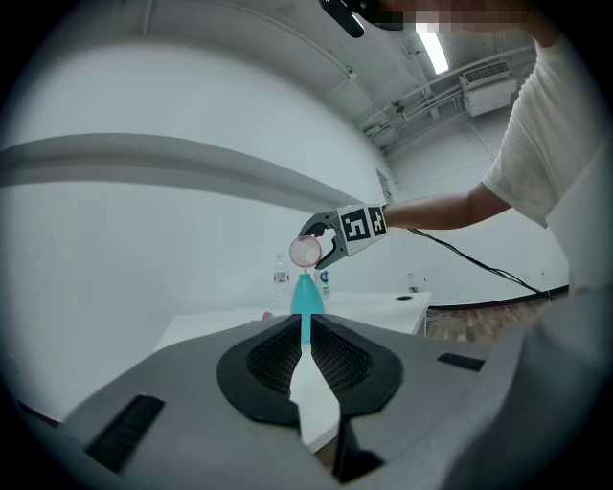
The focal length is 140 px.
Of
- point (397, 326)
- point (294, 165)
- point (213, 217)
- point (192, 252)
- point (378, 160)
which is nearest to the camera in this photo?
point (397, 326)

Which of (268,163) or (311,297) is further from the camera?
(268,163)

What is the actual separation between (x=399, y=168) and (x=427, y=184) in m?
0.637

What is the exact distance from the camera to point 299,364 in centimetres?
18.8

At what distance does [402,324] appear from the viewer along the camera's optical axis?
261mm

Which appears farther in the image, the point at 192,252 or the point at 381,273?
the point at 381,273

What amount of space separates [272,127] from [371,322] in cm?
108.4

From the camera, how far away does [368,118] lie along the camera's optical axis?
5.687 feet

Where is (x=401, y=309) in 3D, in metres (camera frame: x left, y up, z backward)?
(-0.281, -0.195, -0.358)

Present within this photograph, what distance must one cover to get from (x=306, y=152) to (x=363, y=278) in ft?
3.899

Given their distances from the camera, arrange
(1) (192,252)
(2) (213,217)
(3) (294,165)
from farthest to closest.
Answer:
(3) (294,165) → (2) (213,217) → (1) (192,252)

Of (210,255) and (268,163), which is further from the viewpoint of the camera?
(268,163)

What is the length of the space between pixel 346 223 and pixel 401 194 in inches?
110.50

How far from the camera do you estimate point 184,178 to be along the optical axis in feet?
1.726

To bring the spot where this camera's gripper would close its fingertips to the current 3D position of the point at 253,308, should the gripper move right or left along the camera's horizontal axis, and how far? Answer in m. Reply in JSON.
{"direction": "left", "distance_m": 0.242}

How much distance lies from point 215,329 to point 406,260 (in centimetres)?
270.1

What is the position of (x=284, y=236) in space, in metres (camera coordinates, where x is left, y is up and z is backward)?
(0.127, 0.041, -0.836)

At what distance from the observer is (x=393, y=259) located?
5.878 ft

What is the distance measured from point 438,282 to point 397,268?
818mm

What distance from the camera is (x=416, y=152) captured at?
206.9 centimetres

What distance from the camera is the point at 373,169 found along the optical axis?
5.674 feet

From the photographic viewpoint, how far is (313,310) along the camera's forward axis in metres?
0.273

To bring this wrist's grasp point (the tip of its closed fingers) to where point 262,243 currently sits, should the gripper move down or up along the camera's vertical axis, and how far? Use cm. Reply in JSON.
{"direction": "up", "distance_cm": 5.5}

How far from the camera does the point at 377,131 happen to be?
2004mm

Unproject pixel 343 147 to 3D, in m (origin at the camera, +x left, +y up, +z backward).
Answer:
(-0.380, 0.993, -1.301)

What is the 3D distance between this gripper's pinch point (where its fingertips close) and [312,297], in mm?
182

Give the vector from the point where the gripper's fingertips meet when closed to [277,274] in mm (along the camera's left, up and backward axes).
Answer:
(120, -64, -429)
